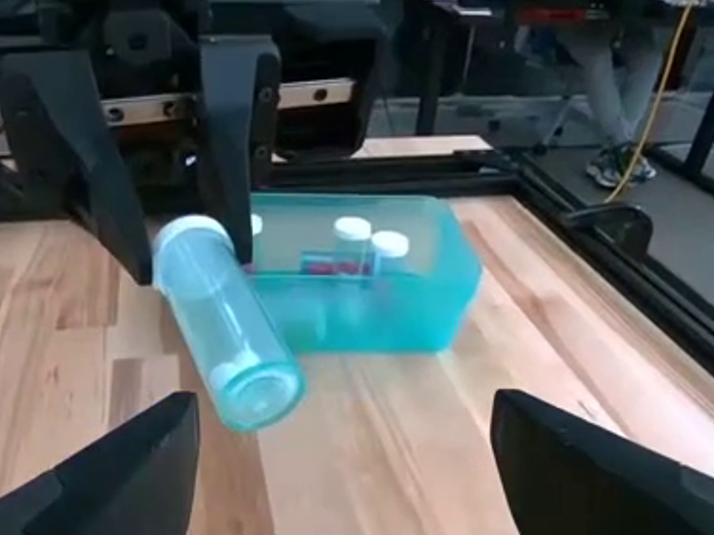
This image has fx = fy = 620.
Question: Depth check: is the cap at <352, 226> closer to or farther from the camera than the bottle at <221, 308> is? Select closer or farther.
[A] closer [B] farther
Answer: B

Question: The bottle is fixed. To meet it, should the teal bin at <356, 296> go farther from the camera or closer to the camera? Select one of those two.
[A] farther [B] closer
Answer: B

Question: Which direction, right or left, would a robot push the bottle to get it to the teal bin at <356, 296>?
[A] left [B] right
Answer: B

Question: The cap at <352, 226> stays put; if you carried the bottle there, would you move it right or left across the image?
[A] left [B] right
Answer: B

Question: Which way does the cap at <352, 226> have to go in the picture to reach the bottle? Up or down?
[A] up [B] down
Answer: B

